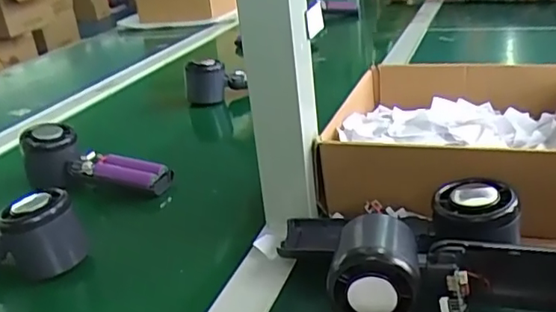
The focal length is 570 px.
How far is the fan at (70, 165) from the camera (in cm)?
59.0
